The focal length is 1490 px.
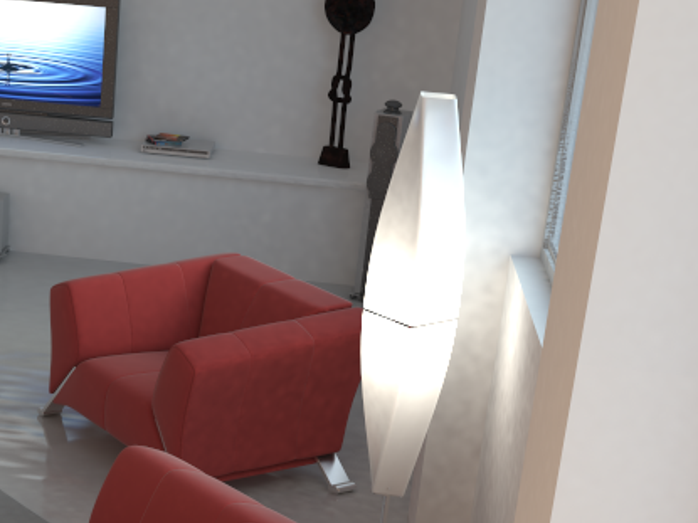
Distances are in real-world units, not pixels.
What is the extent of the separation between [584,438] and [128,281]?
13.5 feet

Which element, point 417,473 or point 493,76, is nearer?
point 493,76

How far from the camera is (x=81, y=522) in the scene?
5.59 metres

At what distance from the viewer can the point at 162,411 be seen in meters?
5.72

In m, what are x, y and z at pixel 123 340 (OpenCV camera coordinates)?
(-0.97, 0.34, 6.37)

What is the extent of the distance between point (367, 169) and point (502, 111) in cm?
423

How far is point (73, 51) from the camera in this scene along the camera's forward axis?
30.4 feet

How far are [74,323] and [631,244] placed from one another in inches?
162

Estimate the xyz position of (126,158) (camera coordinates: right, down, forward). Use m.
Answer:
(-1.35, -0.63, 9.05)

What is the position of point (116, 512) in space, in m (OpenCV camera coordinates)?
(-0.71, 0.77, 4.51)

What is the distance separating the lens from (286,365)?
19.2 feet

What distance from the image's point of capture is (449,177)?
16.0 ft

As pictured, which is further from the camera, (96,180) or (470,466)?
(96,180)

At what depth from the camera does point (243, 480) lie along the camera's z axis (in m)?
6.16

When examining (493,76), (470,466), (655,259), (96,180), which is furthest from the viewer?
(96,180)

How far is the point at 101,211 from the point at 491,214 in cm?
431

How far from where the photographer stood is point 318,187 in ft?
29.8

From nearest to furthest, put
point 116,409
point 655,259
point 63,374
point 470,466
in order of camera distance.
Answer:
1. point 655,259
2. point 470,466
3. point 116,409
4. point 63,374

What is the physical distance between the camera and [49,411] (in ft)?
21.6

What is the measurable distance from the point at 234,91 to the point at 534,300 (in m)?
5.06

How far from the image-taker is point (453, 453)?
5551 millimetres

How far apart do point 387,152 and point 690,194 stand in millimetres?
6250
